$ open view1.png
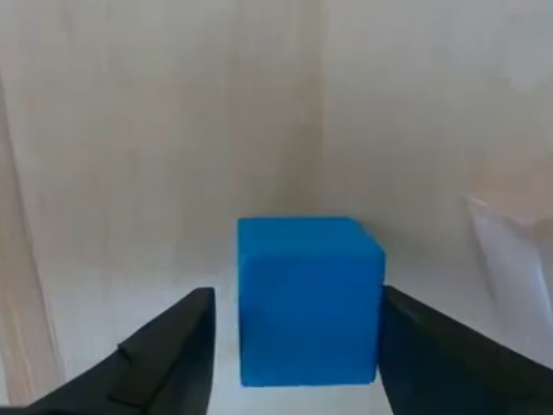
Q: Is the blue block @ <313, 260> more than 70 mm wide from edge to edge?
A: no
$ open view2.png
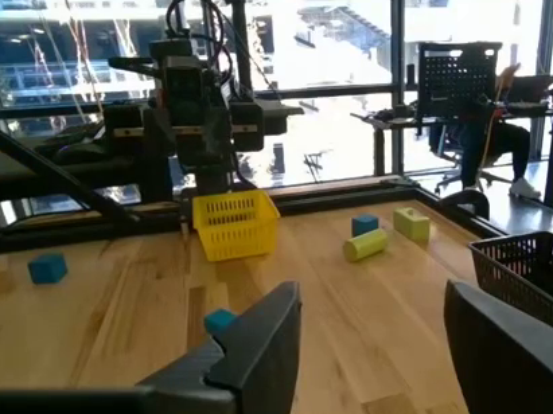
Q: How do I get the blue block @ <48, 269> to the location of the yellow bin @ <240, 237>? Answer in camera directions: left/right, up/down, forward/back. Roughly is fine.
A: right by 232 mm, up by 40 mm, forward by 45 mm
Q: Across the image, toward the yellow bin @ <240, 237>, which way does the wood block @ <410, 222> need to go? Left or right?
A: left
